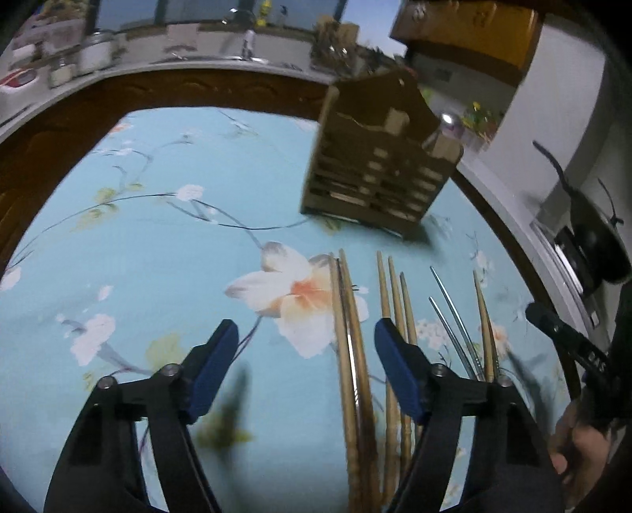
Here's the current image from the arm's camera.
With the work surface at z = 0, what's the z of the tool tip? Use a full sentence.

The fingertips are 4.6 cm off the work surface.

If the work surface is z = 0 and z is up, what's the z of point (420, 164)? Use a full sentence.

Relative to the work surface, the height of point (420, 164) is 9.7 cm.

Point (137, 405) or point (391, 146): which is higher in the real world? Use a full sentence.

Of point (137, 405) and point (391, 146), point (391, 146) is higher.

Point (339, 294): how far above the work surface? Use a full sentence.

Relative to the work surface, the height of point (339, 294) is 0.0 cm.

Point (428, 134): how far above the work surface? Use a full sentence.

Point (428, 134) is 12.0 cm above the work surface.

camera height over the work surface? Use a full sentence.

The camera is 16.4 cm above the work surface.

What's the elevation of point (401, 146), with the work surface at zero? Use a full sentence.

Relative to the work surface, the height of point (401, 146) is 10.6 cm.

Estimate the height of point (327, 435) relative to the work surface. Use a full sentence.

Point (327, 435) is 0.0 cm above the work surface.

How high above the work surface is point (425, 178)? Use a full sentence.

Point (425, 178) is 8.3 cm above the work surface.

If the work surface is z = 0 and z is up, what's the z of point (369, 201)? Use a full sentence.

Measured up from the work surface, point (369, 201) is at 3.4 cm.

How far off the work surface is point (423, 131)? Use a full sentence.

Measured up from the work surface, point (423, 131) is at 12.0 cm.

